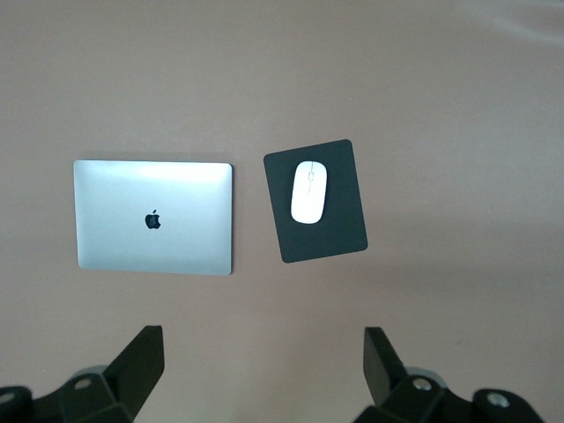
Operator: Could you estimate how far the silver laptop at 152,216 is from the camera? Round it.
Robot: 64 centimetres
Operator: Compute the real length of the silver laptop at 152,216. Round it.
Robot: 30 centimetres
Operator: How wide is the white mouse at 310,180 where the fingers would close on it? Round it.
Robot: 6 centimetres
Operator: How far away does the white mouse at 310,180 sit from the point where this was shot? Round it.
Robot: 61 centimetres
Operator: Estimate the silver laptop at 152,216's real width, not how big it looks in the image. Round it.
Robot: 21 centimetres
Operator: How much is the distance from the silver laptop at 152,216 to the white mouse at 310,180? Round it.
Robot: 31 centimetres
Operator: How long would the white mouse at 310,180 be if I held it up to a ruler? Round it.
Robot: 11 centimetres
